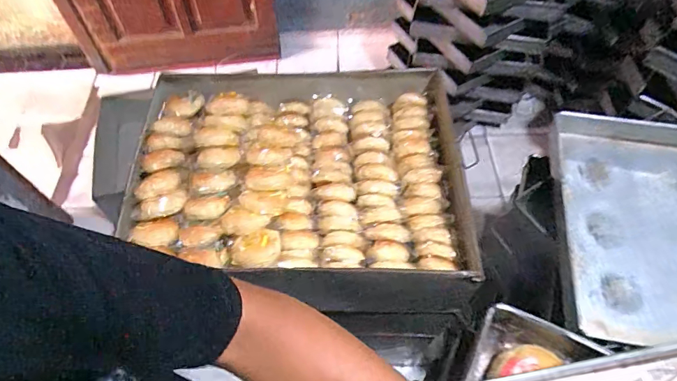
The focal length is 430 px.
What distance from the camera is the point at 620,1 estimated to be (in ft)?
4.538

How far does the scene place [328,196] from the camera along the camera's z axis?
2.895ft

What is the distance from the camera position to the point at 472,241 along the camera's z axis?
0.826m

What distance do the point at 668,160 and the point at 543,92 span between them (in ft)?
2.482

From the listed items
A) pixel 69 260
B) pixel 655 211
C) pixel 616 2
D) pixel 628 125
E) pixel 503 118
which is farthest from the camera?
pixel 503 118

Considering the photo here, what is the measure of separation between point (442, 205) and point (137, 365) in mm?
666

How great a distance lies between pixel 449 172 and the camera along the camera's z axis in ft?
3.001

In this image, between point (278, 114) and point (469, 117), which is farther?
point (469, 117)

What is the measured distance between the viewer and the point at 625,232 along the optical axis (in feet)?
2.737

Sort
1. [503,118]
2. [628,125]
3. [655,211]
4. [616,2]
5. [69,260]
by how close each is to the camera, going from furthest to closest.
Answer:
[503,118] → [616,2] → [628,125] → [655,211] → [69,260]

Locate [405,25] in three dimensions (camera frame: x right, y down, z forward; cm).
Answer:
(25.1, -63.0, 166.1)

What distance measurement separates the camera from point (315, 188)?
2.914 feet

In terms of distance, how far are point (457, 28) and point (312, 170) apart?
0.889m

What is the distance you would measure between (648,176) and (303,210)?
68.1 cm

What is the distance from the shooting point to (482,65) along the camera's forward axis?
5.201ft

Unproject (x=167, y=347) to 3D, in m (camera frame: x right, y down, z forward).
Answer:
(-0.137, 0.126, 0.338)

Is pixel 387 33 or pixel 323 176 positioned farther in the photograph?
pixel 387 33

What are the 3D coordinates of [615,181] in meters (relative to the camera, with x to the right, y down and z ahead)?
(0.540, -0.019, 0.885)

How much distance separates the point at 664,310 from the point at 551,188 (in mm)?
264

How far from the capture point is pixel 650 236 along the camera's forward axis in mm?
832

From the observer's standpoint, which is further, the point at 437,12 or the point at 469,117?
the point at 469,117

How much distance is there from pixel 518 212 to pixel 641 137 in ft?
1.037

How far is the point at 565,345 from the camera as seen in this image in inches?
20.43
